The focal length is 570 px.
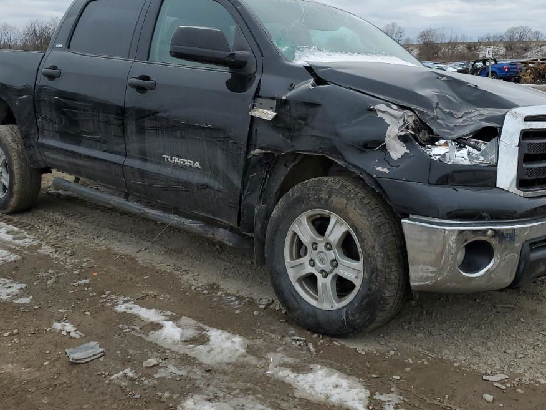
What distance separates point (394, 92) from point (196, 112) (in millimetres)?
1295

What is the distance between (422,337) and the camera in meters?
3.21

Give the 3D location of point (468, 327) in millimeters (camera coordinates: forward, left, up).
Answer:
(3325, -1117, -700)

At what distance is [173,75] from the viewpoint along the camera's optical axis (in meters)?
3.76

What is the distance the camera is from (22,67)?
497 cm

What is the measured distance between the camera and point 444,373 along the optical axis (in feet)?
9.39

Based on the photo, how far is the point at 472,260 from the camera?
9.20ft

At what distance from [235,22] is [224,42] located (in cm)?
36

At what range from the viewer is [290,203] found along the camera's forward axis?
10.3ft

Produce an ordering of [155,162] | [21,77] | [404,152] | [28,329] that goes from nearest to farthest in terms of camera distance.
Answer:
[404,152] < [28,329] < [155,162] < [21,77]

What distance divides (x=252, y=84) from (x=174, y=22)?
102 cm

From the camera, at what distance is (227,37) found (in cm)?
356

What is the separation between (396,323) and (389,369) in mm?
527

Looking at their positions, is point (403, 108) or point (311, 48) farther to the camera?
point (311, 48)

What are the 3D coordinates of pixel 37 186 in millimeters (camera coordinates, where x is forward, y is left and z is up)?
(5352, 2205, 177)

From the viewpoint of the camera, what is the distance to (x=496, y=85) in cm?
331

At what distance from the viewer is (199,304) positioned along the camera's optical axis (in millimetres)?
3590

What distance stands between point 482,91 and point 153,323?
2.23m

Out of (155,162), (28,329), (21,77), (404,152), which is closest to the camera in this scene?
(404,152)

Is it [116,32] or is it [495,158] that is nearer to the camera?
[495,158]

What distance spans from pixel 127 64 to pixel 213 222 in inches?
51.3

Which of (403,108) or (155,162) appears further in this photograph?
(155,162)

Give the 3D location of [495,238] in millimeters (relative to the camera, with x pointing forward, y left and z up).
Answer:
(2736, -1056, -155)
